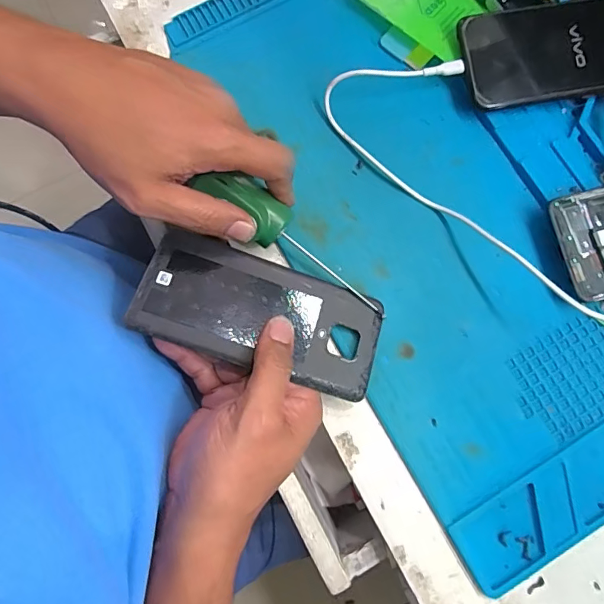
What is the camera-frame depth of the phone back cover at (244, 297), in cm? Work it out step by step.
Edge pixels: (144, 272), (375, 354)
Actual size parallel to the image plane ≈ 16.5 cm
Size in the image = √((375 − 144)² + (354 − 272)²) = 245 px
Focal length ≈ 450 px
Distance = focal length × actual size ÷ size in the image = 450 × 16.5 ÷ 245 = 30.3 cm
